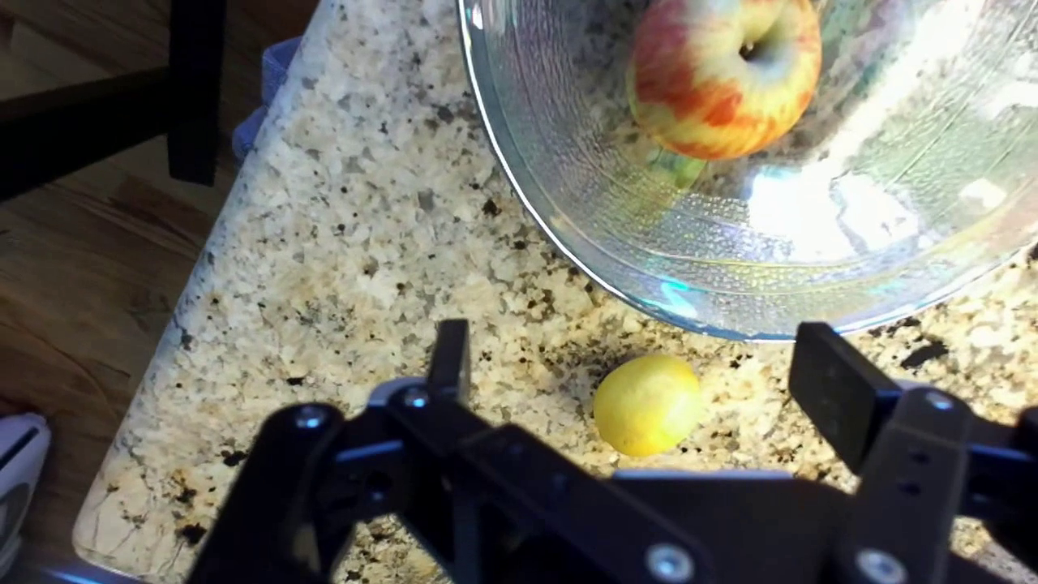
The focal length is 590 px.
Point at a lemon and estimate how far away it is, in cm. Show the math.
Pixel: (646, 405)
Opposite edges: (595, 423), (701, 387)
Size in pixels = √((701 − 595)² + (423 − 387)²) = 112 px
Real size ≈ 6.8 cm
Distance = focal length × real size / size in pixels = 590 × 6.8 / 112 = 35.8 cm
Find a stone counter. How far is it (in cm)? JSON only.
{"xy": [349, 243], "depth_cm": 34.4}
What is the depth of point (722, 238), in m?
0.317
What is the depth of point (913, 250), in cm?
29.3
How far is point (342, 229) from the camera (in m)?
0.340
